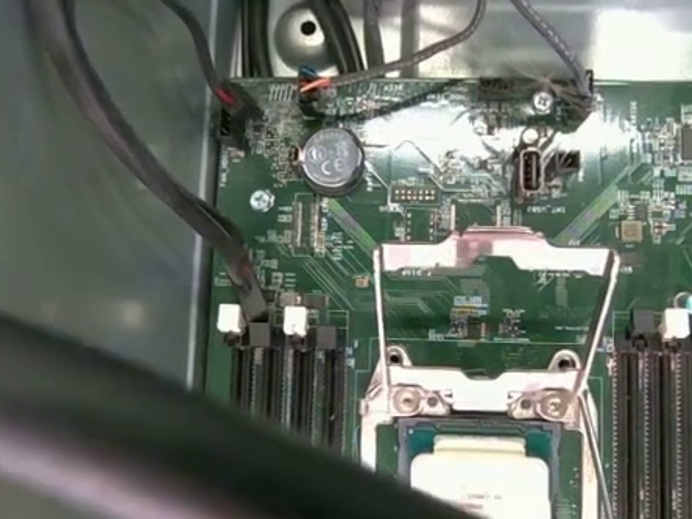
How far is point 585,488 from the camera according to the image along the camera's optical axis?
0.19 meters

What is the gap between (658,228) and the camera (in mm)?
194

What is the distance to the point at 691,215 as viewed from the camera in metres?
0.19

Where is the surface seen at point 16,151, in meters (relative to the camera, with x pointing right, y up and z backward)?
(-0.061, 0.020, -0.121)

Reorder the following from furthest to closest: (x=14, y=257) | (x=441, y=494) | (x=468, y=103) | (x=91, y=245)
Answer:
(x=468, y=103)
(x=441, y=494)
(x=91, y=245)
(x=14, y=257)

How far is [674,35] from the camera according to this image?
21.4cm

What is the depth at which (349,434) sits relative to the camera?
0.20m

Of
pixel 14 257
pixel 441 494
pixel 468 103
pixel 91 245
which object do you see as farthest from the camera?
pixel 468 103

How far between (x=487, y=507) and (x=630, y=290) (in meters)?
0.08

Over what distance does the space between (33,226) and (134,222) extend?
0.139ft

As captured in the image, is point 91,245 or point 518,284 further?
point 518,284

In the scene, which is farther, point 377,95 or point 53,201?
point 377,95

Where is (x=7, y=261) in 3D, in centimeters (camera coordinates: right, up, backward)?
(-6.2, 0.0, -11.9)

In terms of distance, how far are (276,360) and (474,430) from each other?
0.07 m

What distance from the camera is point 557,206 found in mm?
200

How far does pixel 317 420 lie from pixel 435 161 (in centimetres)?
9.4

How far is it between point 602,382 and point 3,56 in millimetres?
179

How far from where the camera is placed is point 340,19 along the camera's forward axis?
0.23 m

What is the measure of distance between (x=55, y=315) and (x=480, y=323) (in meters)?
0.12

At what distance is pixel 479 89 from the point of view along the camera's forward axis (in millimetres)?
205

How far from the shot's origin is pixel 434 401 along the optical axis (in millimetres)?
194

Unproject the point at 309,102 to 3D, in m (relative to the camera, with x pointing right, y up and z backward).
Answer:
(-0.012, 0.052, -0.205)
